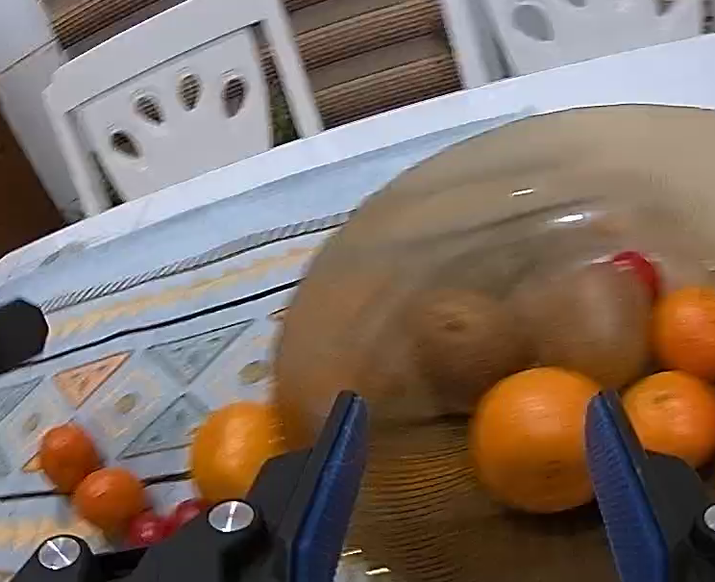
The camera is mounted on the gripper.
What depth would a depth sensor at the camera report for point (x=72, y=249)?
(A) 5.6 in (B) 11.8 in (C) 25.0 in (D) 53.1 in

(C)

Point (x=342, y=73) or point (x=698, y=419): which one is farther away from the camera?
(A) point (x=698, y=419) (B) point (x=342, y=73)

(B)

How far does point (x=94, y=279) lie from the point of view of this shot?
(A) 38.9 in (B) 20.9 in

(B)

How far are point (x=457, y=259) and point (x=208, y=243) from each other?
(A) 14.9 in (B) 6.8 in (C) 10.1 in

(C)

How far is point (x=208, y=243) from me, looking through this camera?
(A) 19.8 in (B) 35.4 in (C) 113.9 in (D) 63.5 in

(A)

Find the distance between point (x=457, y=259) and the camera.
(A) 3.7 in (B) 6.9 in (C) 12.9 in (D) 2.0 in

(C)

